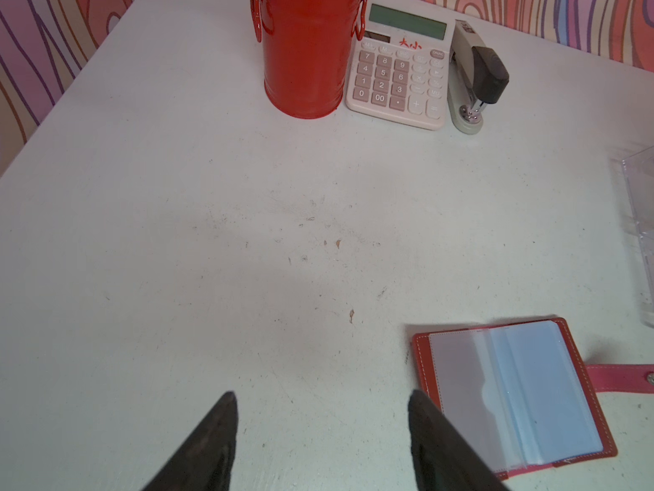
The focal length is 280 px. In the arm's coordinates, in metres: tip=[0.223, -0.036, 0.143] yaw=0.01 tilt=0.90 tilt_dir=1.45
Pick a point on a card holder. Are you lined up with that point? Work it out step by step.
Card holder: at (516, 394)
Going straight down, the gripper lands at: (293, 394)
Gap right in the picture ≈ 0.180 m
Gap up in the picture ≈ 0.000 m
Picture right, in the arm's axes = (cos(yaw), sin(yaw)) = (cos(0.01), sin(0.01)) = (1.000, 0.010)
Picture up, in the arm's axes = (-sin(yaw), cos(yaw)) = (-0.010, 1.000)
Move = gap right · picture right + gap up · picture up = 0.180 · (1.000, 0.010) + 0.000 · (-0.010, 1.000) = (0.180, 0.002) m
Goal = tip + move = (0.223, -0.036) + (0.180, 0.002) = (0.403, -0.034) m
Length of the move = √(0.180² + 0.002²) = 0.180 m
Lined up (within 0.02 m)? 0.180 ≥ 0.02, so no
